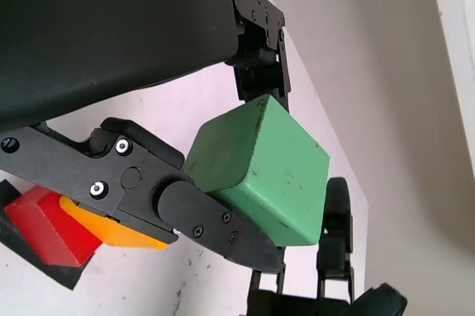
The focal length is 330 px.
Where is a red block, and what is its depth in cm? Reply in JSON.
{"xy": [57, 238], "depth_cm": 18.4}
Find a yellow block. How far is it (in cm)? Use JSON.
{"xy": [114, 233], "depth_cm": 18.3}
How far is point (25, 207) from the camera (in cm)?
18.5
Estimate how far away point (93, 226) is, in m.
0.19
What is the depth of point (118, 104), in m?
0.28
